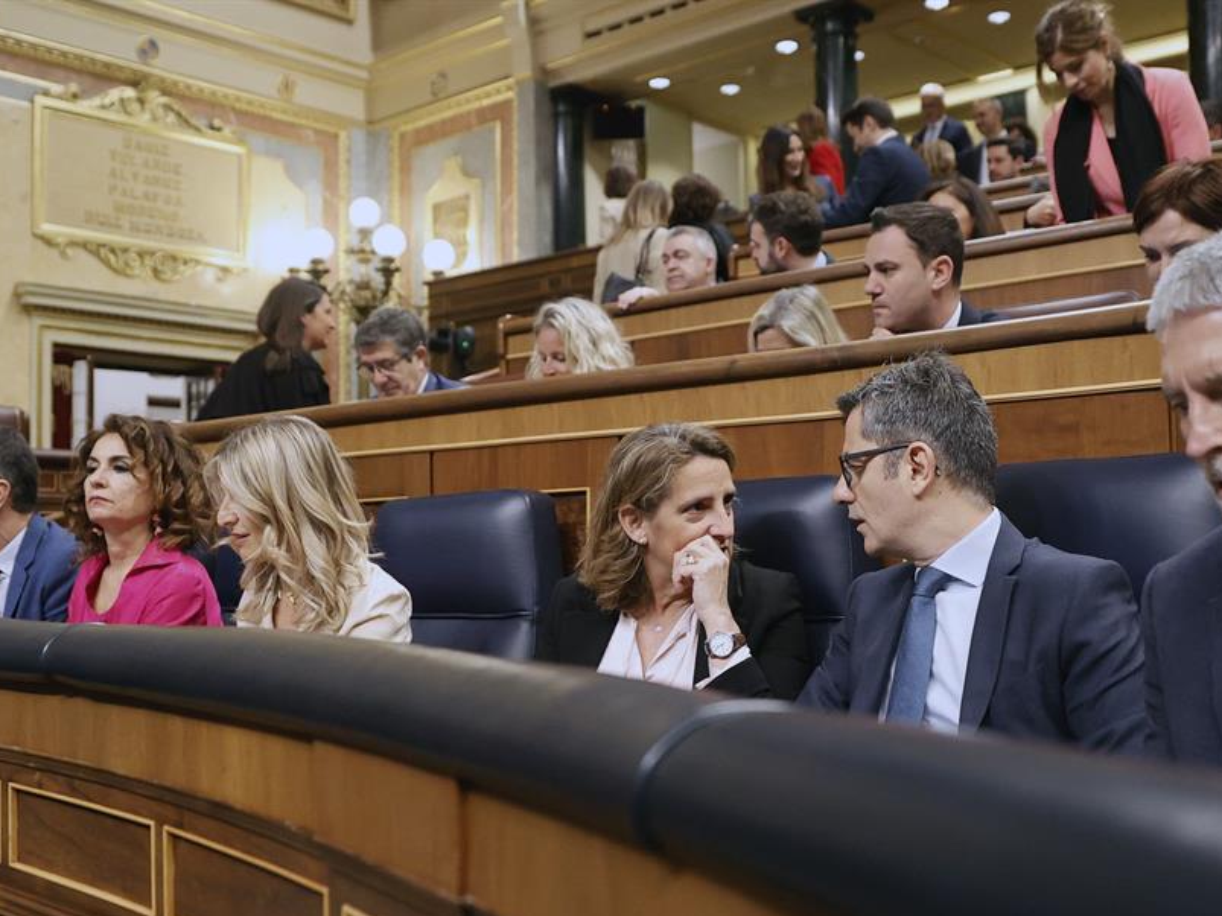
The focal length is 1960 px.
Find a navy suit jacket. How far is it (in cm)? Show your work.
Position in the image: (1014, 648)
Opposite edges: (834, 641), (1142, 656)
Size in pixels = √((1142 − 834)² + (656 − 641)²) = 308 px
Actual size ≈ 50.9 cm
Depth = focal length × actual size / size in pixels = 1960 × 50.9 / 308 = 323.9 cm
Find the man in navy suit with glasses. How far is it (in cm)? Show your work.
Position in the image: (970, 586)
Opposite edges: (852, 393), (1087, 747)
Size in pixels = √((1087 − 852)² + (747 − 393)²) = 425 px
Actual size ≈ 73.5 cm
Depth = focal length × actual size / size in pixels = 1960 × 73.5 / 425 = 339.0 cm
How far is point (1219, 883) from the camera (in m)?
1.49
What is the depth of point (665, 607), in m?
4.11
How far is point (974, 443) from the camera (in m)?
3.50
